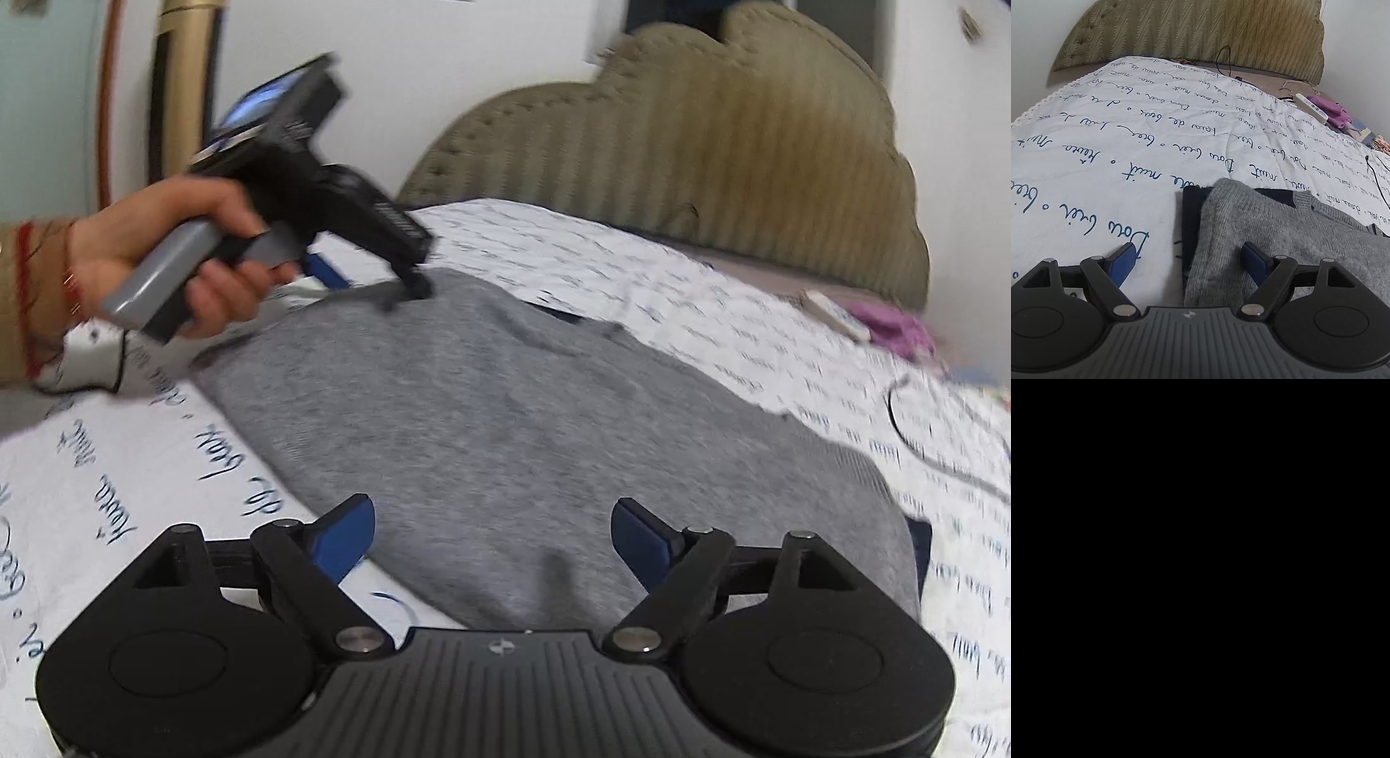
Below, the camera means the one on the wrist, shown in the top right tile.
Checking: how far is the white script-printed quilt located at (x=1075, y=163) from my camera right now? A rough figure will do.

183 millimeters.

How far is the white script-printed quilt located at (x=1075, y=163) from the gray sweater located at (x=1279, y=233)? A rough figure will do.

194 millimeters.

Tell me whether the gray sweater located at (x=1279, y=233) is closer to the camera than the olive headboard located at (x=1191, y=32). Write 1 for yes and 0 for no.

1

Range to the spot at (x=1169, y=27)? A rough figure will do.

595 millimeters.

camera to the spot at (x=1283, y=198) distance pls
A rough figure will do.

248 millimeters.

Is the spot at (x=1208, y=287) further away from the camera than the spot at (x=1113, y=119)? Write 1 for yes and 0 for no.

0

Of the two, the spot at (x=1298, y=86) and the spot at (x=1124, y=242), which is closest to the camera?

The spot at (x=1124, y=242).

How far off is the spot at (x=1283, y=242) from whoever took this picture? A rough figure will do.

164 millimeters.

